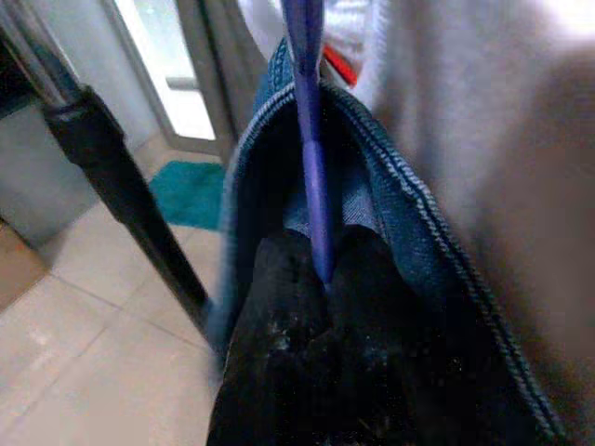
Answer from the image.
Check: the spot at (284,98) nearer than 1.6 in to camera? Return a boolean.
false
Compute the depth of the spot at (6,311) in camera coordinates. Roughly is fine.
roughly 45 in
which one closer to camera, the spot at (218,98) or the spot at (154,406)?
the spot at (154,406)
Out of the spot at (112,176) and the spot at (439,248), which is closer in?
the spot at (439,248)
Give an estimate of the distance between the spot at (284,98) and the spot at (112,176). Roughly is fine.
roughly 6 in
does the spot at (138,183) exceed 5 in in distance from the camera
Return a boolean.
true
